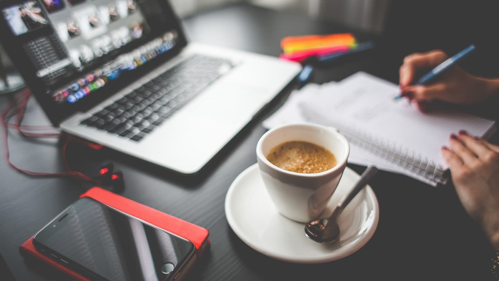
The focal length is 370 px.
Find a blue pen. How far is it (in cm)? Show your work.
Position in the image: (443, 68)
Opposite edges: (394, 99), (474, 46)
Apparent size = √((474 - 394)² + (99 - 46)²) = 96 px
Actual size ≈ 13.9 cm
Distance from the camera = focal length × actual size / apparent size = 370 × 13.9 / 96 = 53.6 cm
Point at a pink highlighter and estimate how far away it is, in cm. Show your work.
Position in the image: (313, 52)
Opposite edges: (279, 57), (349, 47)
Apparent size = √((349 - 279)² + (57 - 47)²) = 71 px
Actual size ≈ 13.5 cm
Distance from the camera = focal length × actual size / apparent size = 370 × 13.5 / 71 = 70.4 cm
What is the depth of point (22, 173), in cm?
47.5
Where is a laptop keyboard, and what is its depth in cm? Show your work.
Position in the image: (158, 98)
Opposite edges: (102, 129), (227, 60)
Apparent size = √((227 - 102)² + (129 - 60)²) = 143 px
Actual size ≈ 22.1 cm
Distance from the camera = focal length × actual size / apparent size = 370 × 22.1 / 143 = 57.2 cm
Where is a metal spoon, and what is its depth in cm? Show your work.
Position in the image: (331, 223)
Opposite edges: (314, 240), (375, 167)
Apparent size = √((375 - 314)² + (240 - 167)²) = 95 px
Actual size ≈ 9.5 cm
Distance from the camera = focal length × actual size / apparent size = 370 × 9.5 / 95 = 37.0 cm
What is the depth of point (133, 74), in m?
0.610
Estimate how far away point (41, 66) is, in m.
0.493
